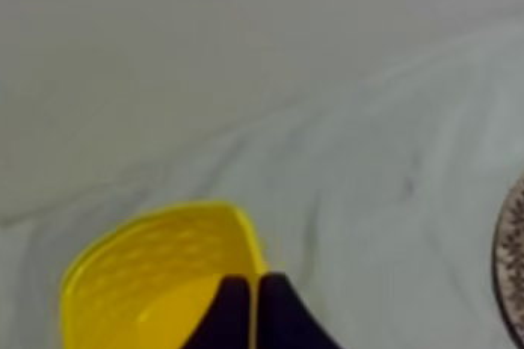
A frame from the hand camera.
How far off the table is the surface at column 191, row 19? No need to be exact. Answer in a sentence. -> It's 17 cm up.
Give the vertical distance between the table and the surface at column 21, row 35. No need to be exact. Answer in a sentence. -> Its height is 24 cm.
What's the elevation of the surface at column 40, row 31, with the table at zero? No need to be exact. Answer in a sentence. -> Its height is 24 cm.
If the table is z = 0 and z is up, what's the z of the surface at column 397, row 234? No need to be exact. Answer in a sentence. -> Its height is 0 cm.
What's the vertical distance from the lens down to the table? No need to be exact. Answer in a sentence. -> The camera is at 52 cm.
